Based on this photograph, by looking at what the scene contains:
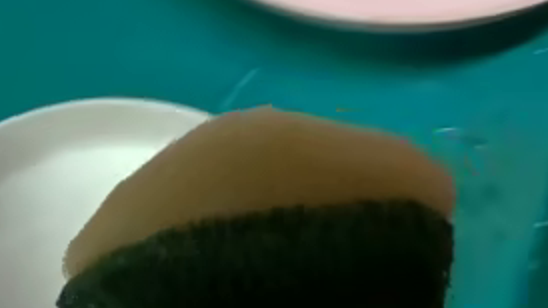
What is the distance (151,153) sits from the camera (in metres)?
0.21

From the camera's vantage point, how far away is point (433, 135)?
0.663ft

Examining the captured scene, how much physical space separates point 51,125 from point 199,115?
50 millimetres

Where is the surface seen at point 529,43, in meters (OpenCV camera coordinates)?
(0.079, -0.035, 0.202)

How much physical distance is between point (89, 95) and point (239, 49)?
0.05m

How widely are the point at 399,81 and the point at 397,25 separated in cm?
2.2

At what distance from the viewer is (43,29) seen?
0.23 meters

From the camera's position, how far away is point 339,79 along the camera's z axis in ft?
0.69

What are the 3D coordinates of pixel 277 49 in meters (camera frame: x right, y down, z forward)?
(0.001, -0.035, 0.215)

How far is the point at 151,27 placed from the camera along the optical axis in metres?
0.22

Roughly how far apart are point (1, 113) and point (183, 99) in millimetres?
66

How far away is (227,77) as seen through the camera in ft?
0.71

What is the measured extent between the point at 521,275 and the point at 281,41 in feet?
0.34

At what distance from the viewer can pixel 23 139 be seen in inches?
8.48

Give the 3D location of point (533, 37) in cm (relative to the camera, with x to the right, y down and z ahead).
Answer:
(8.1, -3.6, 20.2)

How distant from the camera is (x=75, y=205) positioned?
0.695 ft

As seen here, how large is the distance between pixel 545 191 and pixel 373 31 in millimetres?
72

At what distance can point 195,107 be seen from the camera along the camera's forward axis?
216mm
